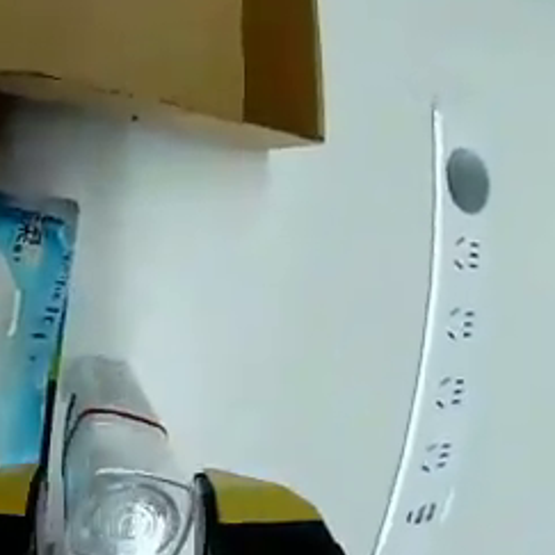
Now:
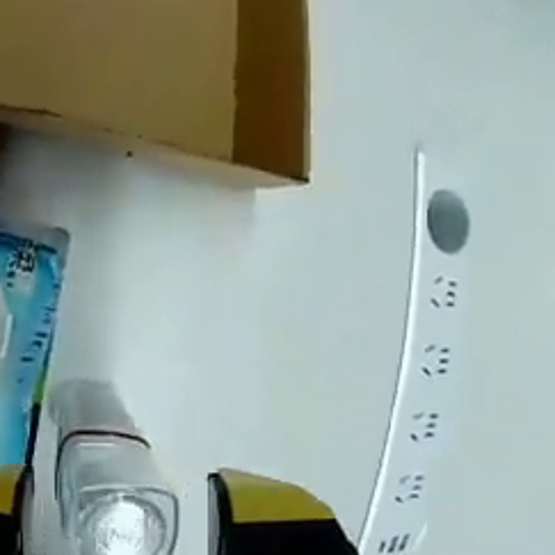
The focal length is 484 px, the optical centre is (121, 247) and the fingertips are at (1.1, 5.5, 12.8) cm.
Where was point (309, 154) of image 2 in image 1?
[323, 115]
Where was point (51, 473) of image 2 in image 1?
[63, 459]
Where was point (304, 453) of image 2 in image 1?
[322, 428]
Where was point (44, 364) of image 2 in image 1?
[57, 340]
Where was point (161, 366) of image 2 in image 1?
[176, 336]
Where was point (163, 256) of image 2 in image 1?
[175, 224]
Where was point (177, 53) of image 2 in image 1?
[179, 15]
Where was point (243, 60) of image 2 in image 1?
[249, 19]
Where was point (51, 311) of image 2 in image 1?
[61, 285]
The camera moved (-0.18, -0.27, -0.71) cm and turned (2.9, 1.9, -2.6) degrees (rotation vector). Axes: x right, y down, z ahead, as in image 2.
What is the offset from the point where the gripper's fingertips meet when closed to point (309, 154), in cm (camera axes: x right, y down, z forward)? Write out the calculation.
Same point in image 1: (323, 115)
Lens distortion: too large to triangulate
Depth ≈ 19.7 cm
Right of the camera ≈ 8.2 cm
Down from the camera ≈ -4.1 cm
From the fingertips = (right, down, depth) − fingertips = (8.2, -4.1, 19.7) − (1.1, 5.5, 12.8) = (7.1, -9.6, 6.9) cm
Between the fingers? no
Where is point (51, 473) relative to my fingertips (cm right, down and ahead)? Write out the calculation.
Same point in image 1: (63, 459)
Lens distortion: too large to triangulate
Depth ≈ 21.2 cm
Right of the camera ≈ -3.4 cm
Down from the camera ≈ 10.9 cm
From the fingertips = (right, down, depth) − fingertips = (-3.4, 10.9, 21.2) − (1.1, 5.5, 12.8) = (-4.5, 5.4, 8.4) cm
Between the fingers? no
